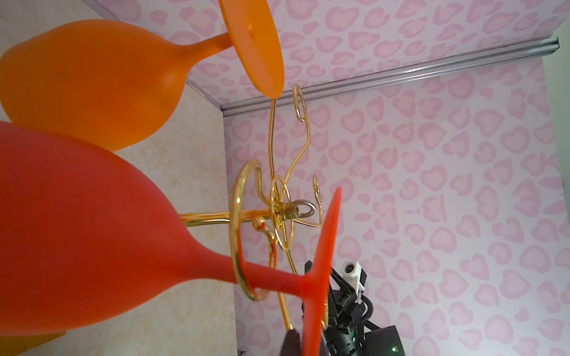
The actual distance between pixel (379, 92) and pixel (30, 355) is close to 877 millimetres.
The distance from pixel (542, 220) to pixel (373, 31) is 644 millimetres.
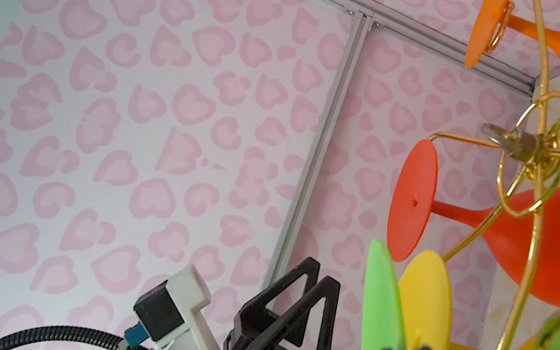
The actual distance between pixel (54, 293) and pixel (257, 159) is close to 367 millimetres.
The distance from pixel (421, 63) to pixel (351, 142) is 227 millimetres.
